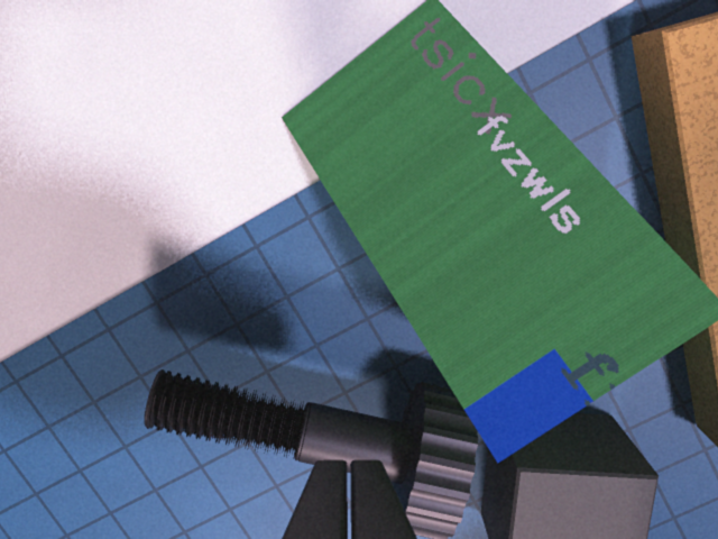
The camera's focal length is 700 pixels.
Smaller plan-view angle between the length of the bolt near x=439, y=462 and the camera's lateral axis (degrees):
13
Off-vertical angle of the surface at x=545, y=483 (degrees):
90
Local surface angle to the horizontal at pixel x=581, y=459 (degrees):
90
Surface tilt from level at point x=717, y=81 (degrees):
0
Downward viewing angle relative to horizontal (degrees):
76
